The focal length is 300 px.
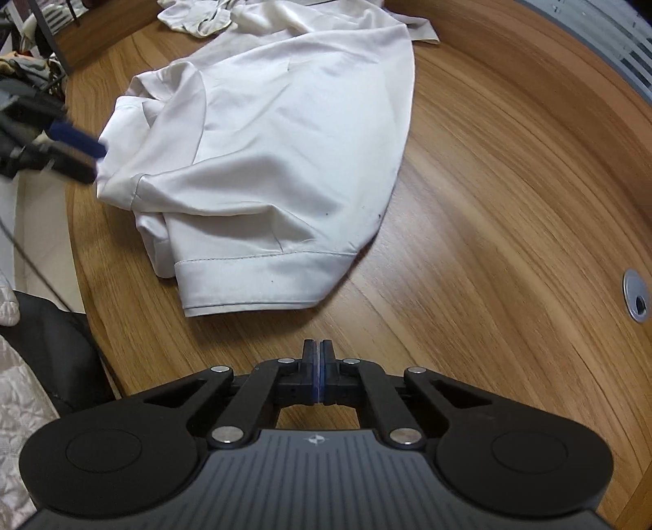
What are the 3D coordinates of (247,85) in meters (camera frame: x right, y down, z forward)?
(-0.083, -0.227, 0.305)

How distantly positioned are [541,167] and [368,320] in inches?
10.45

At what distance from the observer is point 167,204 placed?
0.669 feet

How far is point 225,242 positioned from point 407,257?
0.451ft

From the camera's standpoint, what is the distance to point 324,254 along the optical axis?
213mm

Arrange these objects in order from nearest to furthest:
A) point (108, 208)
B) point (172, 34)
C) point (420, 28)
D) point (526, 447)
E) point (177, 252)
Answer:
1. point (526, 447)
2. point (177, 252)
3. point (108, 208)
4. point (420, 28)
5. point (172, 34)

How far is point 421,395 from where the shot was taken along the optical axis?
7.5 cm

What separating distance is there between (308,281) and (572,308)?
238 mm

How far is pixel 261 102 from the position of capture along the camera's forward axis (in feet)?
0.95

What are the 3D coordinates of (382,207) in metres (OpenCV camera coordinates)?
(0.051, -0.055, 0.235)

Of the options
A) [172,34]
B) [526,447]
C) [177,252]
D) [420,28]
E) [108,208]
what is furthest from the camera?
[172,34]

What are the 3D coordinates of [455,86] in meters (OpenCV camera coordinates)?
(0.174, -0.240, 0.301)

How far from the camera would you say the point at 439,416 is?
0.06 metres

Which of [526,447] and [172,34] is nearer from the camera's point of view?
[526,447]

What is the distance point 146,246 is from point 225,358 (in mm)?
112

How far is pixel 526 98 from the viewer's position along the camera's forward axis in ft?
0.98

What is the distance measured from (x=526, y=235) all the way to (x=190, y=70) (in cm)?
37.7

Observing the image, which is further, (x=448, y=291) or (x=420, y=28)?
(x=420, y=28)

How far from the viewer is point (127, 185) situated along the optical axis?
0.20m

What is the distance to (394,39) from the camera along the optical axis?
0.32 m

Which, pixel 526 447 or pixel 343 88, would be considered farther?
pixel 343 88

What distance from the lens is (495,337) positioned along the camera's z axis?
0.20 meters

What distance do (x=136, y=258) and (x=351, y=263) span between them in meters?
0.19
